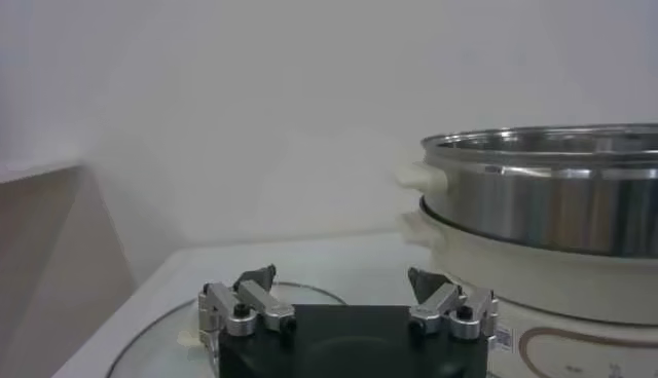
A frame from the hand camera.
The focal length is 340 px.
the steamer at pixel [555, 206] range from camera = 255 mm
sensor-to-point at [213, 79] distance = 646 mm
the point at [168, 307] vs the point at [423, 44] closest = the point at [168, 307]
camera range to the point at [292, 154] = 685 mm
